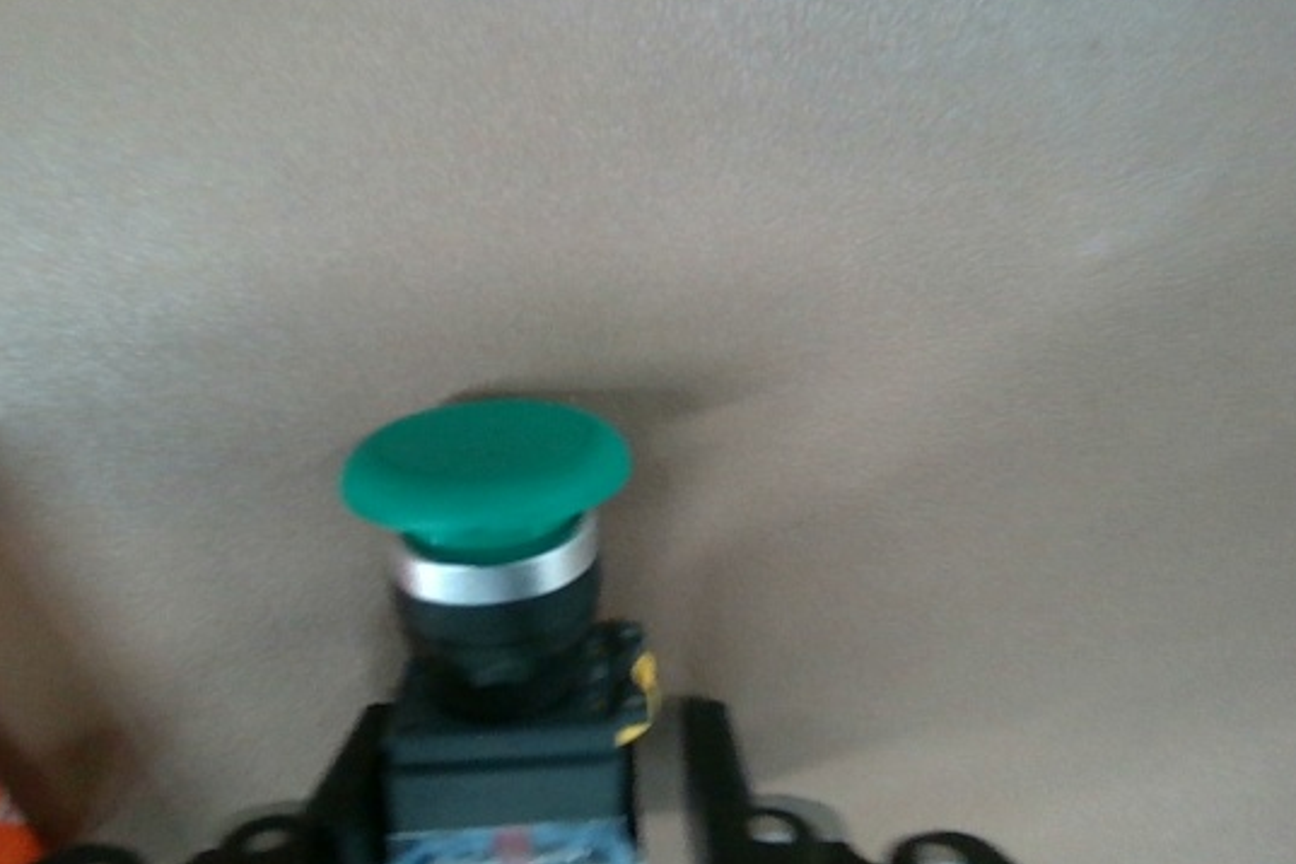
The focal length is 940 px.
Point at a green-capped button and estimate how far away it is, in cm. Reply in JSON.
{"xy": [483, 483], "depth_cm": 12.0}
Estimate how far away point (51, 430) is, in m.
0.145
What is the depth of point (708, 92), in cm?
13.4
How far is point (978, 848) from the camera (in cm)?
10.8
